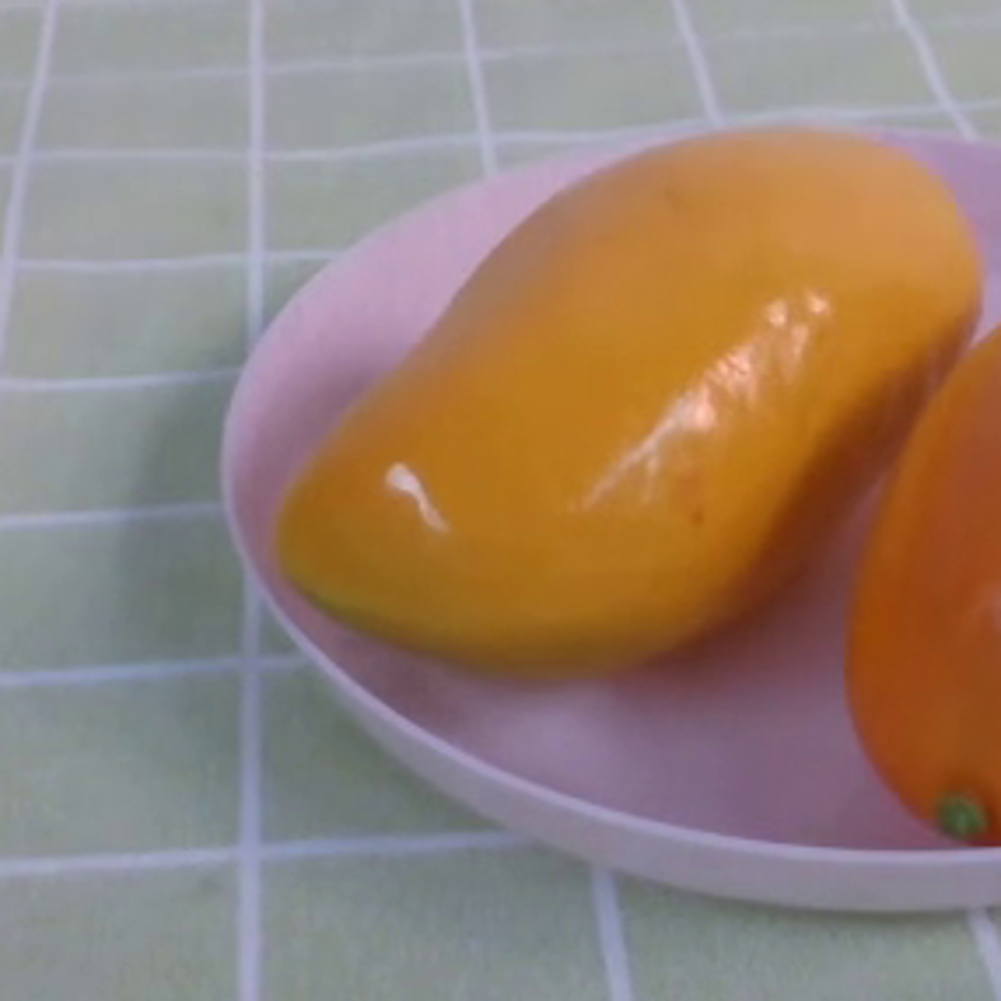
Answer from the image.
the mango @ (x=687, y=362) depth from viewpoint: 27.8 cm
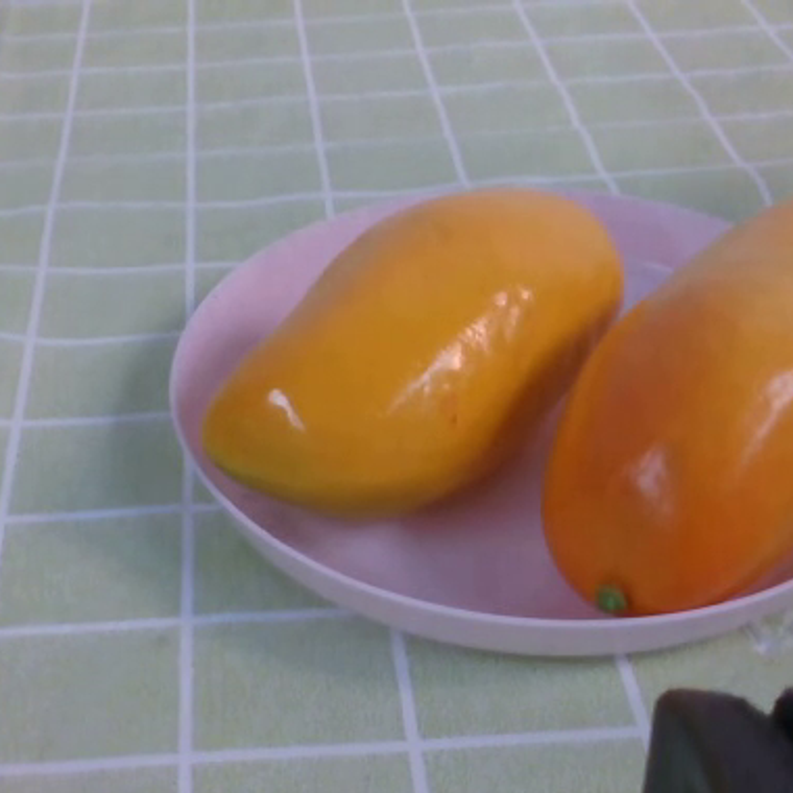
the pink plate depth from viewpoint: 29.0 cm
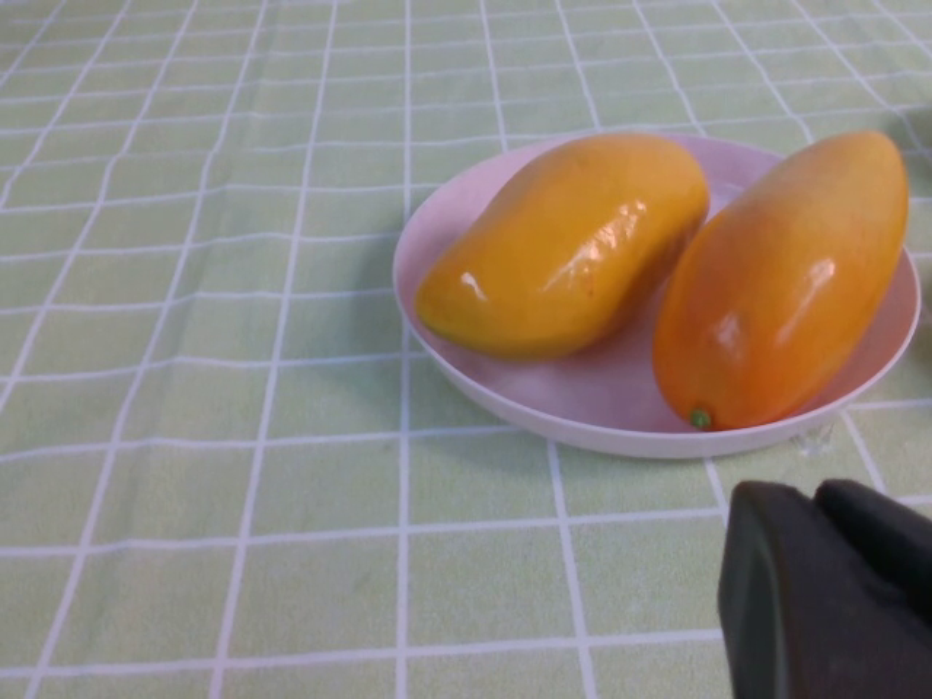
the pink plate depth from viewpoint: 29.0 cm
